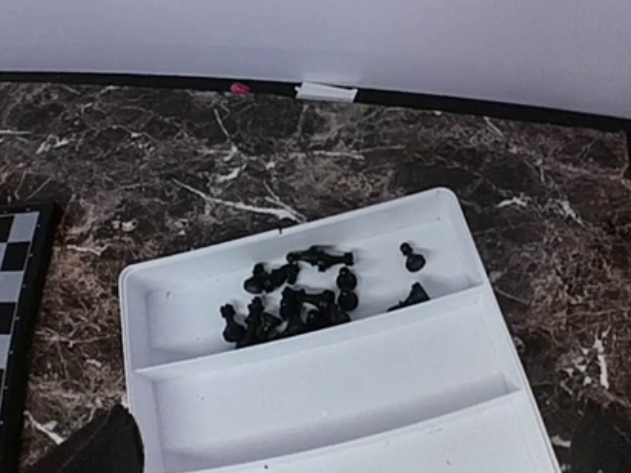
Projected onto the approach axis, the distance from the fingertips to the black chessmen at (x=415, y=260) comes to 27.1 centimetres.
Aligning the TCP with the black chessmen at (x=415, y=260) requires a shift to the right.
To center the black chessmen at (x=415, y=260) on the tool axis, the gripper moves 4.5 centimetres to the right and 13.9 centimetres down.
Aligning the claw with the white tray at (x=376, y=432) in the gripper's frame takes 1.5 centimetres to the right and 21.6 centimetres down.
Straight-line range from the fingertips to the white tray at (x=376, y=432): 27.4 centimetres.
